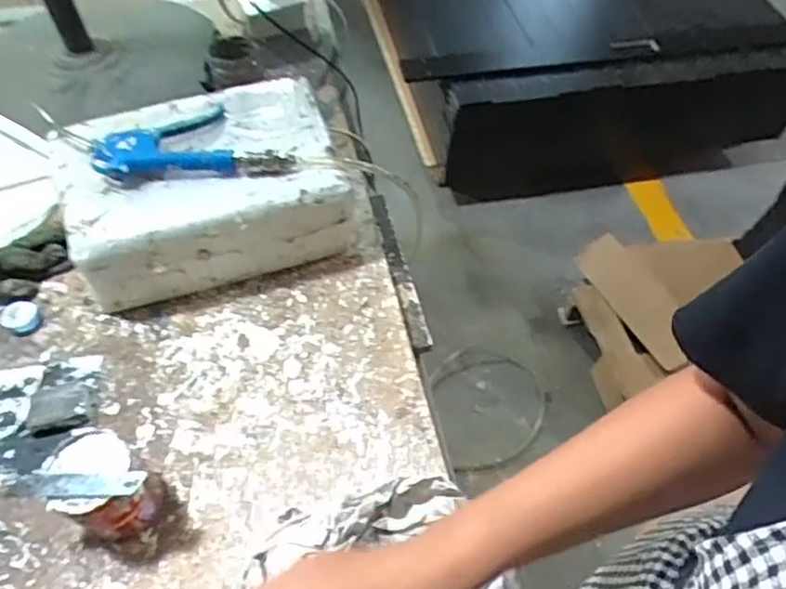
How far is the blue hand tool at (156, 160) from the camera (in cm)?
65.8
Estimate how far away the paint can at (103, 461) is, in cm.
51.5
